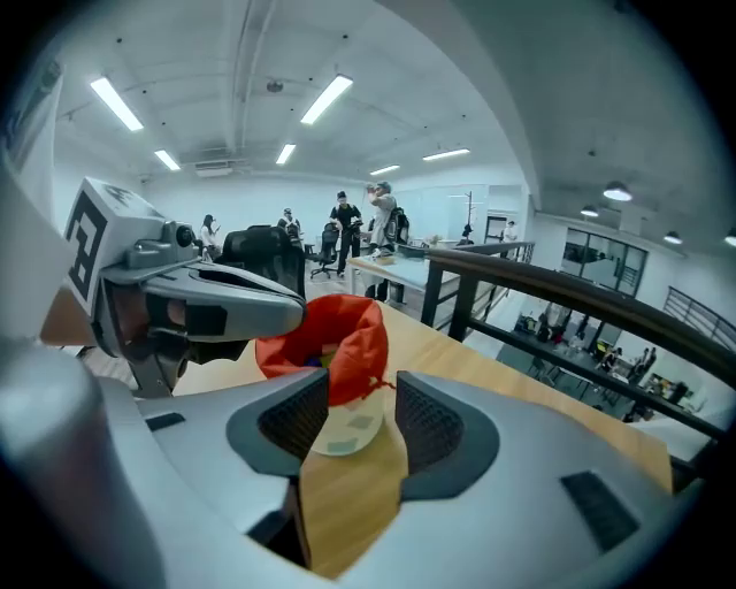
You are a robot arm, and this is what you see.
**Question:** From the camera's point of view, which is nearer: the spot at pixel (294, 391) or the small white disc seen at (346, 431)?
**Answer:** The spot at pixel (294, 391), by the look of it.

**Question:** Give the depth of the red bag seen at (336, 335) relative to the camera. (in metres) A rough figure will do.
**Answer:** It's about 0.31 m away.

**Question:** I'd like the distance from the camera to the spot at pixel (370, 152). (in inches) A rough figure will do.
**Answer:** The spot at pixel (370, 152) sits about 176 in away.

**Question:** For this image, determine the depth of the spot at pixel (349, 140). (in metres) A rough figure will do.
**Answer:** Looks like 3.85 m.

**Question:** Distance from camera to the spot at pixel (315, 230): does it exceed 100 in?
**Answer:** Yes

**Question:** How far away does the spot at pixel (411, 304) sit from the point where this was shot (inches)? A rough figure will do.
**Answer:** About 100 in from the camera.

